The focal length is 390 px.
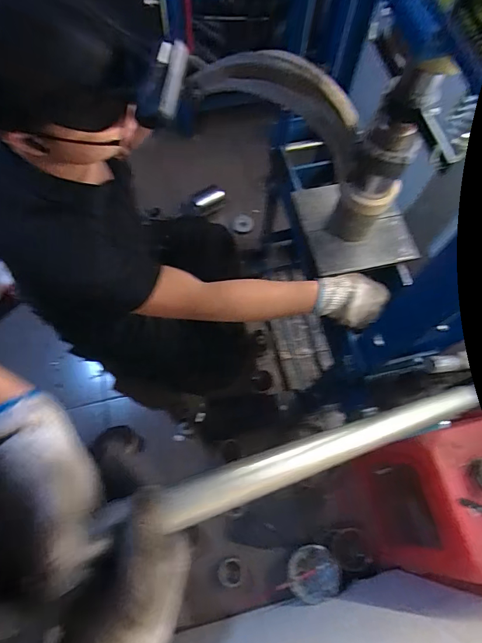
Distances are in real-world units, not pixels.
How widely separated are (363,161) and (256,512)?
87.2cm

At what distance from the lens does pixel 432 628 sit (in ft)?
2.389

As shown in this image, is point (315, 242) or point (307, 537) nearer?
point (315, 242)

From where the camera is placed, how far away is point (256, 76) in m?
0.627

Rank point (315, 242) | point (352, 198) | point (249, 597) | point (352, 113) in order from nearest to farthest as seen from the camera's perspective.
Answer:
point (352, 113) < point (352, 198) < point (315, 242) < point (249, 597)

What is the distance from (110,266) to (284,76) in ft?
1.333

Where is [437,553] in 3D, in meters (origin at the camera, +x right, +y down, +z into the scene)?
(0.391, 0.462, 0.785)

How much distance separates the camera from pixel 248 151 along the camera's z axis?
1.246 metres

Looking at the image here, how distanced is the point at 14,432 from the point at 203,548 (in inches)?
35.86

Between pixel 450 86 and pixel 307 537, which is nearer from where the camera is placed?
pixel 450 86

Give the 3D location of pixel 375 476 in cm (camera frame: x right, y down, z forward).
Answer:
(38.6, 44.5, 113.3)

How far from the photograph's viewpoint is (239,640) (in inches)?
33.69

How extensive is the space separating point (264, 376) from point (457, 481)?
591mm

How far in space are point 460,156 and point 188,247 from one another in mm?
806

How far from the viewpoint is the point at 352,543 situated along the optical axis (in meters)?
1.023

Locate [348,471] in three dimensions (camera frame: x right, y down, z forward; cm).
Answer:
(31.6, 44.1, 116.3)

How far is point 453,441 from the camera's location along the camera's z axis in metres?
0.756

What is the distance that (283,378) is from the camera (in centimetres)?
122.0

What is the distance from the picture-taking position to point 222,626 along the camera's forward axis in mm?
959

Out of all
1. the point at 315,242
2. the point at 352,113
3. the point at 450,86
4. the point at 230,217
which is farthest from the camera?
the point at 230,217

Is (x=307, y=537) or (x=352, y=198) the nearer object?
(x=352, y=198)

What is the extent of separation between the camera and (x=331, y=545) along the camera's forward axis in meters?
1.035

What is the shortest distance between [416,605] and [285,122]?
1.077m
